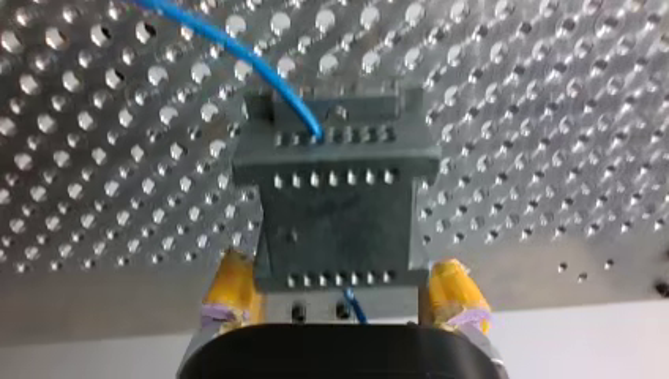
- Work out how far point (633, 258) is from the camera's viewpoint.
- It's roughly 0.299m from the lens.
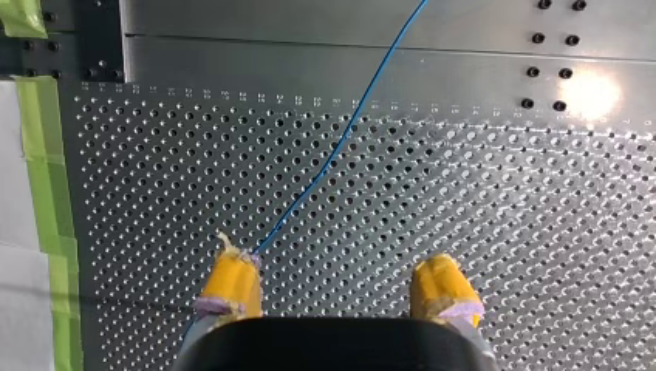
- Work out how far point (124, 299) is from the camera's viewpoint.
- It's roughly 0.588m from the lens.
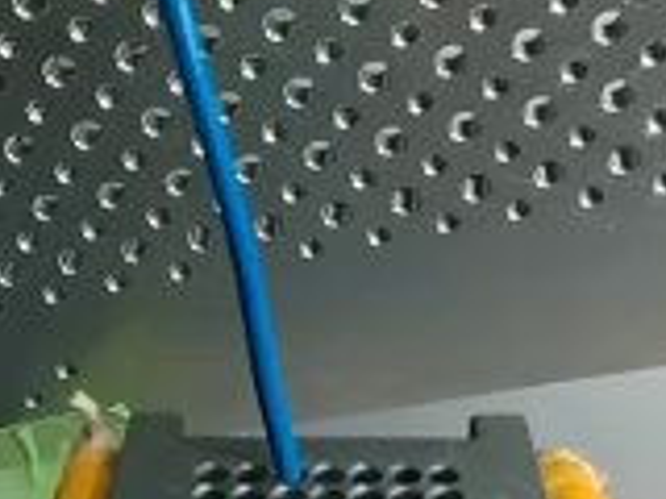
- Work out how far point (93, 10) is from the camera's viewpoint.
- It's roughly 0.318m from the lens.
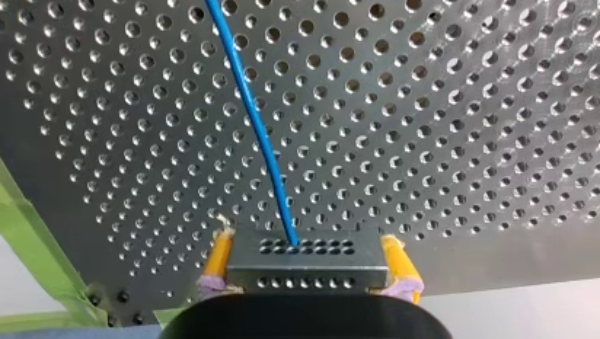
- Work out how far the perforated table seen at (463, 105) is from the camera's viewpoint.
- It's roughly 0.274m from the lens.
